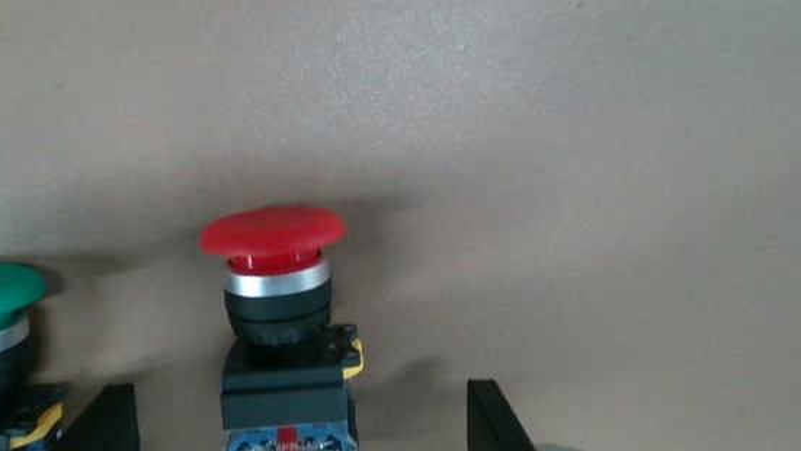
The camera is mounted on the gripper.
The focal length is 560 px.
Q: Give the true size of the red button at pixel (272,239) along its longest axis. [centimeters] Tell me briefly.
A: It comes to about 3.8 centimetres.
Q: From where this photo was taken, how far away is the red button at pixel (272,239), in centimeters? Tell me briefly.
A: I'd say 15.1 centimetres.
